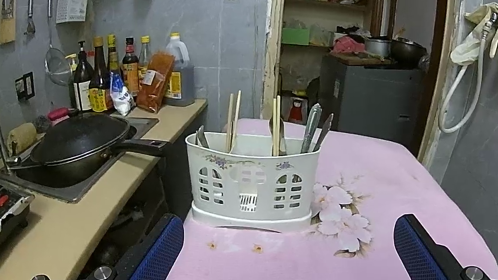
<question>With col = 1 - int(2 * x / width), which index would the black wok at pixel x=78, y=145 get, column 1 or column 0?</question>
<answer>Column 1</answer>
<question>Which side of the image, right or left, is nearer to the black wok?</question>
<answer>Left</answer>
